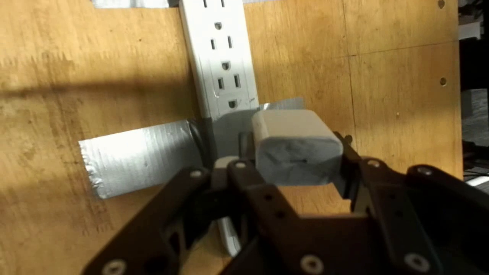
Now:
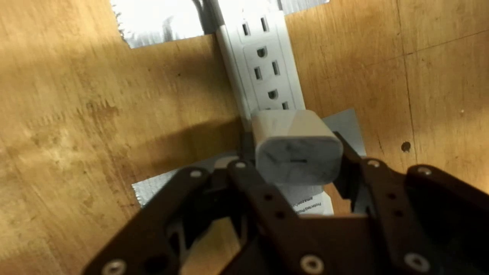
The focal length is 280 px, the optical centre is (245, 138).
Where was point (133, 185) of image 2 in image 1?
[80, 142]
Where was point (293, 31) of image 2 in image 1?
[251, 19]
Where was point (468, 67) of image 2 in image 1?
[402, 75]
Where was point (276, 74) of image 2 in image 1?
[230, 47]
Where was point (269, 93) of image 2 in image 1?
[223, 64]
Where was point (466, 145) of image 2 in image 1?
[401, 145]
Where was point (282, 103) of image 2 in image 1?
[234, 76]
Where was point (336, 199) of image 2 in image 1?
hidden
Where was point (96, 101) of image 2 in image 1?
[53, 52]
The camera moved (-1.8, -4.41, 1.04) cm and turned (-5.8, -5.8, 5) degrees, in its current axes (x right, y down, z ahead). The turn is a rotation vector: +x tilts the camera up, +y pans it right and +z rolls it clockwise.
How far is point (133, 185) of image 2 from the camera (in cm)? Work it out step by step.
Same point in image 1: (80, 142)
Lens distortion: small
With the camera's turn undone = (80, 142) rotated by (5.8, 5.8, -5) degrees = (116, 127)
Disparity in y = 127 - 185 = -58 px
Pixels from centre = 127 - 138 = -11 px
Depth = (focal length * move down - pixels from centre * move ahead) / disparity = (280 * (-4.41) - (-11) * 1.04) / (-58) = (-1234.8 - (-11.44)) / (-58) = -1223.36 / (-58) = 21.1 cm
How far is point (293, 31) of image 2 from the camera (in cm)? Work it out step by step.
Same point in image 1: (251, 19)
Lens distortion: small
With the camera's turn undone = (251, 19) rotated by (5.8, 5.8, -5) degrees = (268, -18)
Disparity in y = -18 - 31 = -49 px
Pixels from centre = -18 - 138 = -156 px
Depth = (focal length * move down - pixels from centre * move ahead) / disparity = (280 * (-4.41) - (-156) * 1.04) / (-49) = (-1234.8 - (-162.24)) / (-49) = -1072.56 / (-49) = 21.9 cm
